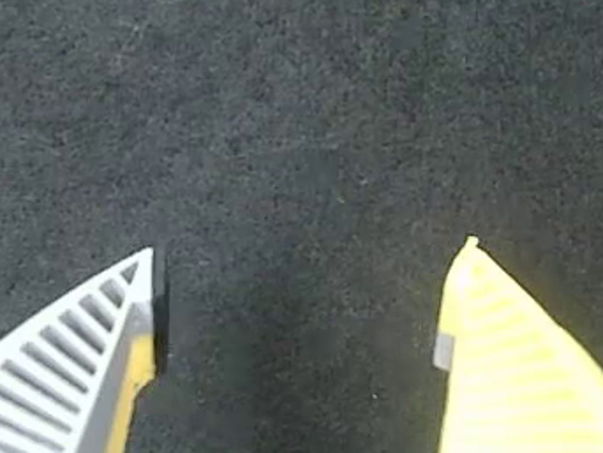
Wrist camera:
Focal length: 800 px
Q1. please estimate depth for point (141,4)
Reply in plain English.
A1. Looks like 18.5 cm.

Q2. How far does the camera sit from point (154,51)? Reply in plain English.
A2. The depth is 18.4 cm.

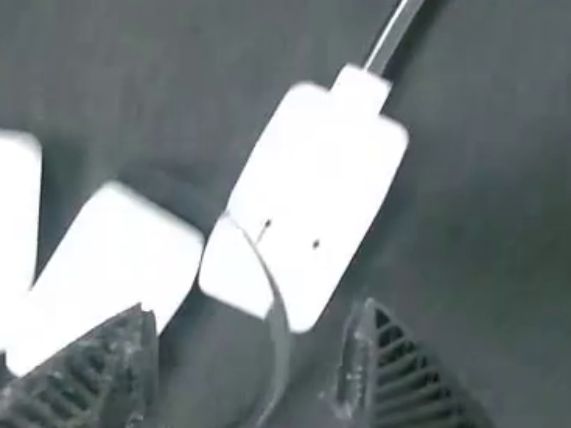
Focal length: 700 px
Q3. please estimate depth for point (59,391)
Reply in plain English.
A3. Looks like 10.1 cm.

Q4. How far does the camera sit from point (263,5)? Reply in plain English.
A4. The depth is 16.6 cm.

